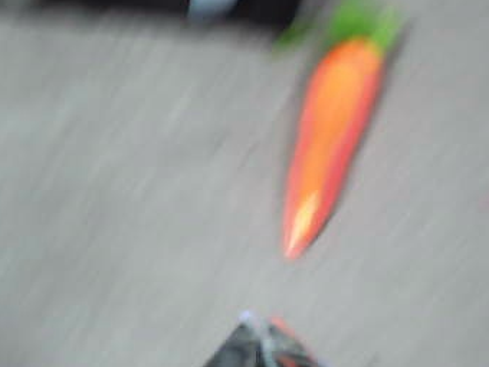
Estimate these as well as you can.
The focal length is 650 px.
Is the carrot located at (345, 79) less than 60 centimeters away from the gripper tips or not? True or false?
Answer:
true
